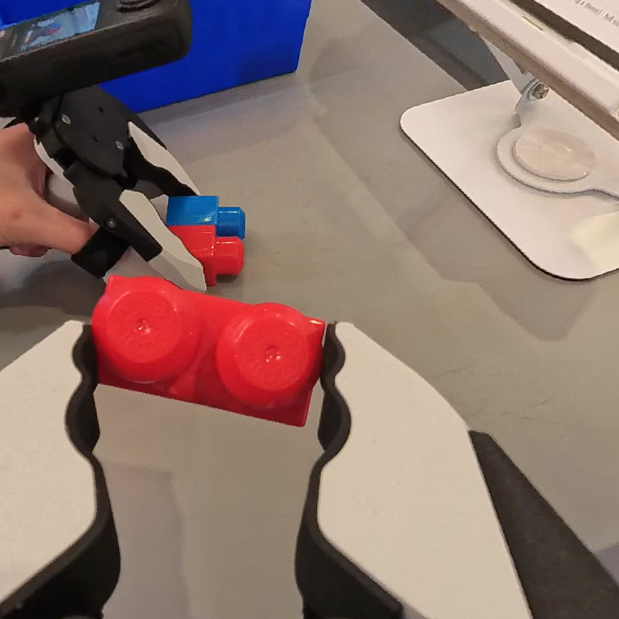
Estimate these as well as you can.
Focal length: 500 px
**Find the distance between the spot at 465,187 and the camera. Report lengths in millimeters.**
454 millimeters, roughly.

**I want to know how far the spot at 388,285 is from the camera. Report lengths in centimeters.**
Estimated at 38.5 centimeters.

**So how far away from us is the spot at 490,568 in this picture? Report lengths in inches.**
About 2.7 inches.

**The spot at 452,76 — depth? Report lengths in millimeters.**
I'd estimate 564 millimeters.

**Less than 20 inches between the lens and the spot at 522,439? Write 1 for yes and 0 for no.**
1

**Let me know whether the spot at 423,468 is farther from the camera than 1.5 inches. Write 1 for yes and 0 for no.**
1

